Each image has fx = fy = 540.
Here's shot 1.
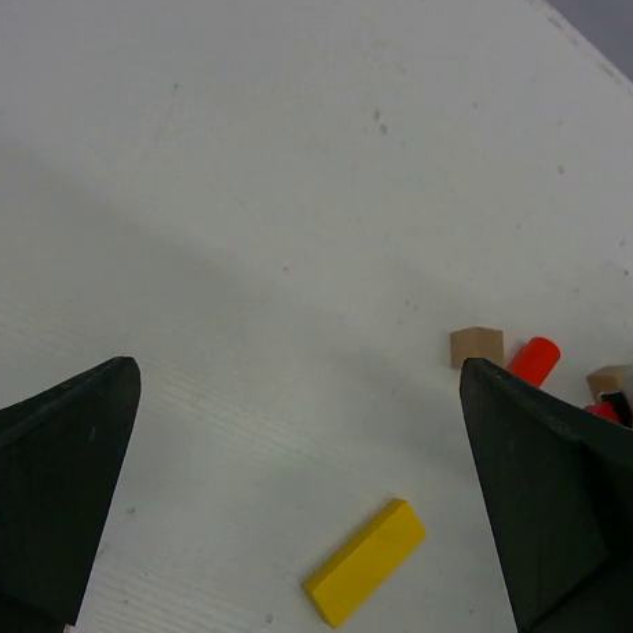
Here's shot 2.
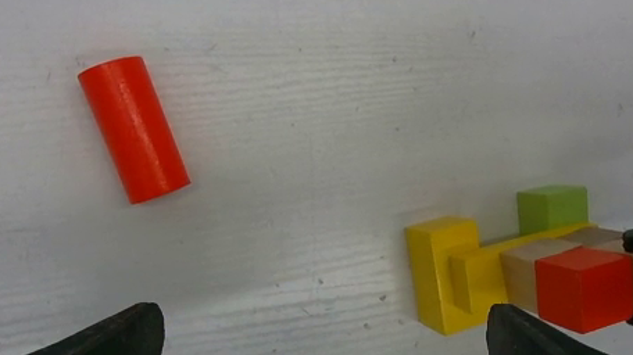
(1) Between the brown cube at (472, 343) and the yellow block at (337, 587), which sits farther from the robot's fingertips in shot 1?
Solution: the brown cube
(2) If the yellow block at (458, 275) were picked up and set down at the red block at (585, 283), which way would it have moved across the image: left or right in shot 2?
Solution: right
